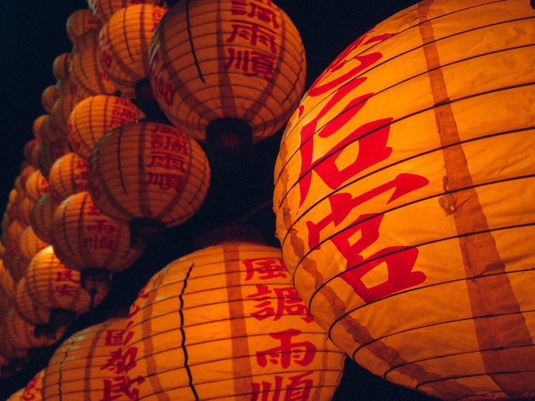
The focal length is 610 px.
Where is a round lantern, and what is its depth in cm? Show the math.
Pixel: (91, 238)
Endpoints: (56, 211), (128, 267)
Size in the image = sqrt((128 - 56)^2 + (267 - 211)^2) = 91 px
Actual size: about 31.4 cm
Depth = focal length * actual size / size in the image = 610 * 31.4 / 91 = 210.5 cm
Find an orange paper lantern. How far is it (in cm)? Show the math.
Pixel: (149, 174)
Endpoints: (88, 167), (208, 180)
Size in the image = sqrt((208 - 88)^2 + (180 - 167)^2) = 121 px
Actual size: about 35.8 cm
Depth = focal length * actual size / size in the image = 610 * 35.8 / 121 = 180.5 cm
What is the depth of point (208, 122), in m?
1.571
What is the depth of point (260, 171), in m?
2.467
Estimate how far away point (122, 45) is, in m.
1.925
